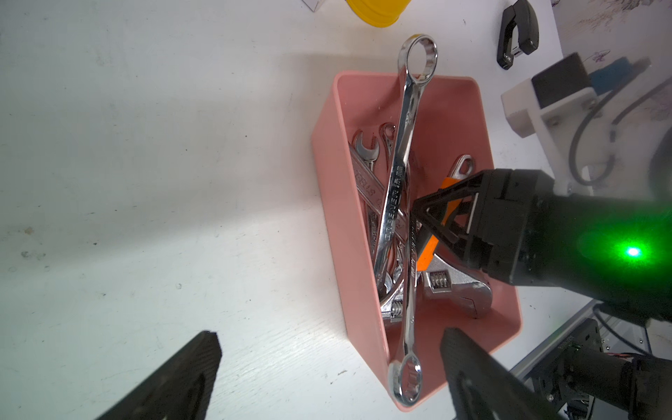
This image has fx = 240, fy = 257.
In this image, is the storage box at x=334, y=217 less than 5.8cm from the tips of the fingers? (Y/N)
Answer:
N.
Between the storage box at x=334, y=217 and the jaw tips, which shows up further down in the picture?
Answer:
The jaw tips.
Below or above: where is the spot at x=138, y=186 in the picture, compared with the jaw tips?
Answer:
Above.
